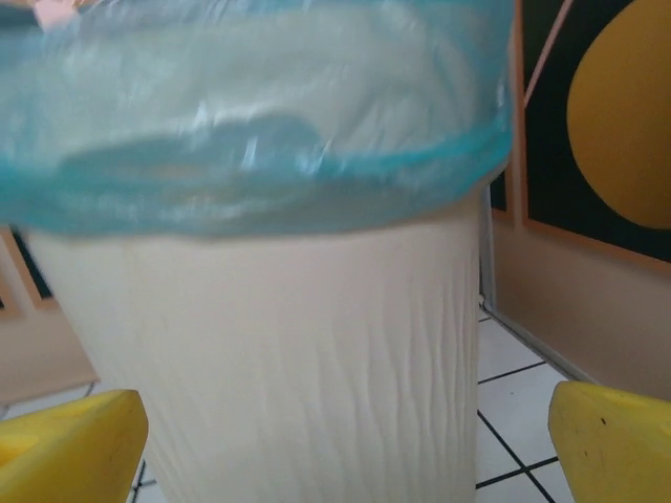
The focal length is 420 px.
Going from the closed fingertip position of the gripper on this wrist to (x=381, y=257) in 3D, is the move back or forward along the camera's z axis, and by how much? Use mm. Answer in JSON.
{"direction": "forward", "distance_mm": 60}

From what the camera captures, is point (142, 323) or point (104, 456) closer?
point (104, 456)

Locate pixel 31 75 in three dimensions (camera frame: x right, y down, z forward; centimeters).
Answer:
(-8.9, -5.3, 12.1)

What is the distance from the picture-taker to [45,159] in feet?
0.42

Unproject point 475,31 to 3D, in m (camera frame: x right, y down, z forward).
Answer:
(0.051, -0.082, 0.149)

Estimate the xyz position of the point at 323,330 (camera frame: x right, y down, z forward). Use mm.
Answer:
(-4, 28, 156)

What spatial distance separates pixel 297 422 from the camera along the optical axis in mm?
169

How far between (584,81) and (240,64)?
1.223ft

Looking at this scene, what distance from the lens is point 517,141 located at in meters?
0.48

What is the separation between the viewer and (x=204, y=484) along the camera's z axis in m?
0.19

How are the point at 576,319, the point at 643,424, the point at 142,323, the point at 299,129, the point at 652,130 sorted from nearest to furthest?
1. the point at 643,424
2. the point at 299,129
3. the point at 142,323
4. the point at 652,130
5. the point at 576,319

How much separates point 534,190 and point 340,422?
401mm

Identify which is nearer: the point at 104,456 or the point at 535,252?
the point at 104,456

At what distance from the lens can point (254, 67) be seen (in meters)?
0.12

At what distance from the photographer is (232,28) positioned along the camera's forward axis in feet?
0.37

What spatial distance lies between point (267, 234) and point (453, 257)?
0.09m

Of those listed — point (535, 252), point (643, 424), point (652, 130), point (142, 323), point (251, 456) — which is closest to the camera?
point (643, 424)

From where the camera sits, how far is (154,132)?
120 millimetres

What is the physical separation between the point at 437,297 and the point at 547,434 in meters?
0.23

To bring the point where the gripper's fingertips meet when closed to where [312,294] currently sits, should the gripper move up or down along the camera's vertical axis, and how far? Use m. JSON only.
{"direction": "up", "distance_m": 0.020}

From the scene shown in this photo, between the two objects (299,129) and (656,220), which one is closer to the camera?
(299,129)

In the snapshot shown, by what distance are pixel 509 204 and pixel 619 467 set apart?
495 mm

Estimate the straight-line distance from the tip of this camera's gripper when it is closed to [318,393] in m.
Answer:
0.08

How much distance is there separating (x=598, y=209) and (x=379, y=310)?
33.1 cm

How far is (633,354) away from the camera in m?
0.37

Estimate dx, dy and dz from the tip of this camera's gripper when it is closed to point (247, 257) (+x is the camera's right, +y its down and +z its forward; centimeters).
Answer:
(-3.1, -3.4, 4.5)

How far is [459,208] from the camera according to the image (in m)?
0.17
